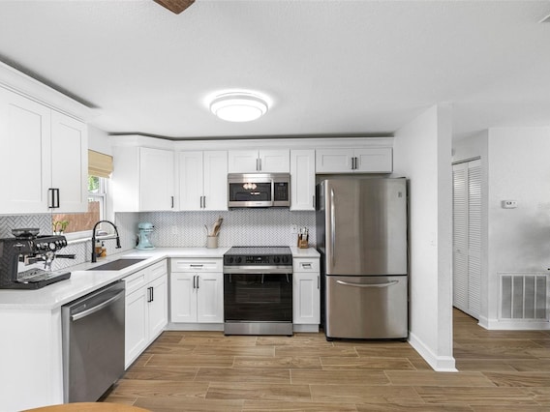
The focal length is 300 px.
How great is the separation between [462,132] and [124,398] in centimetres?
452

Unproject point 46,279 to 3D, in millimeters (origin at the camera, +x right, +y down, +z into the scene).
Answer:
(-1628, 528, 2066)

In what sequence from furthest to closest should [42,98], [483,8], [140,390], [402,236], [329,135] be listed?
[329,135] > [402,236] > [140,390] > [42,98] > [483,8]

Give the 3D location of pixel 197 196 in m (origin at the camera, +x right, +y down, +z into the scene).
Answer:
(-1.03, -0.12, 3.92)

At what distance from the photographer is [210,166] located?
3.90 meters

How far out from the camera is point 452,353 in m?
2.90

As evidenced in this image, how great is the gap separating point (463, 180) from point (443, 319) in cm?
239

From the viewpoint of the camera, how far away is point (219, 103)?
241 centimetres

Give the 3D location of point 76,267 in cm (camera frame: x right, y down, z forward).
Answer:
(-188, 58, 274)

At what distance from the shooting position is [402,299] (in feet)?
10.9

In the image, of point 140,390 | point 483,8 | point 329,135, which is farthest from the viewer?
point 329,135

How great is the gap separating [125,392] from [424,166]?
3.32 m

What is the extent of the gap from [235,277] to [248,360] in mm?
894

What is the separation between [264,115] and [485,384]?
3053mm

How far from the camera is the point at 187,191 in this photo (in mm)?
3918

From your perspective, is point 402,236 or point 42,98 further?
point 402,236

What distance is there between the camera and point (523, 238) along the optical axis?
12.4 feet

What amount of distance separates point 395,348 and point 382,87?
2592 mm

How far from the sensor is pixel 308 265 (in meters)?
3.54

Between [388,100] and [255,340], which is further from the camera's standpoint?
[255,340]

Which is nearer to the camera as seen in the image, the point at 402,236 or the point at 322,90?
the point at 322,90

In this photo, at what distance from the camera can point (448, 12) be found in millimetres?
1449

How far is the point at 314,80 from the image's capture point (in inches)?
85.4
